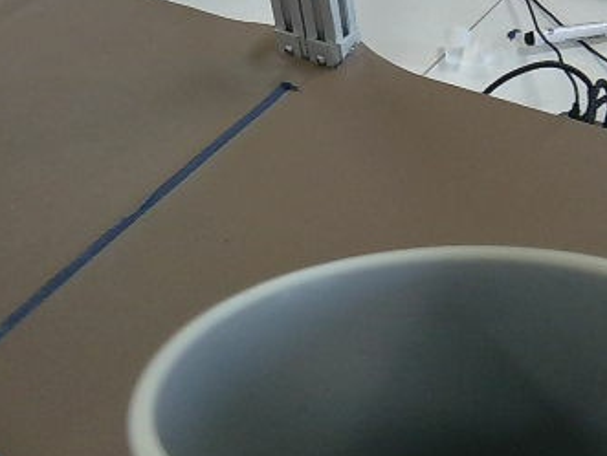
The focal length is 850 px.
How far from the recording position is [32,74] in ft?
2.44

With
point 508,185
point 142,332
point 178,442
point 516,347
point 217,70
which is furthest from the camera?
point 217,70

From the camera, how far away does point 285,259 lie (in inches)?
21.01

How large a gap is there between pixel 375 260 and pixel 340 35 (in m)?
0.52

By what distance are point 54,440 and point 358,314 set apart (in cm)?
36.1

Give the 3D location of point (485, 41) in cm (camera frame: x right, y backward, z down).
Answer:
(18.5, -84.8, -19.1)

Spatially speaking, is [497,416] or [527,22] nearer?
[497,416]

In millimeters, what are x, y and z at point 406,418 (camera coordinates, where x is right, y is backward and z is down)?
(18, -149, 33)

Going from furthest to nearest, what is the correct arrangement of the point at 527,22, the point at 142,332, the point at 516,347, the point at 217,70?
the point at 527,22 > the point at 217,70 > the point at 142,332 > the point at 516,347

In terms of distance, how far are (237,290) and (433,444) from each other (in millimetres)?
376

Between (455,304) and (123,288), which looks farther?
(123,288)

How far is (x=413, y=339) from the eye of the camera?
147 millimetres

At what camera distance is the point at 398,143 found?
597mm

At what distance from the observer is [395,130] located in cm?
60.7

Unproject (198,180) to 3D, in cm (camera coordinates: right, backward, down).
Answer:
(-7.3, -60.3, -3.4)

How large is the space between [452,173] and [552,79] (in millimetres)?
265

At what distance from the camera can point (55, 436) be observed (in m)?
0.47

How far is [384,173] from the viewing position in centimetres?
57.7

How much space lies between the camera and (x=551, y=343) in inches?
5.57

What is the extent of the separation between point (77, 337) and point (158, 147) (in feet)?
0.58

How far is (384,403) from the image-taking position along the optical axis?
14.8 centimetres

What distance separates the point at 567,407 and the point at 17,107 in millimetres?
645

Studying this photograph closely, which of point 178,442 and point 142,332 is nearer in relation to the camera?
point 178,442
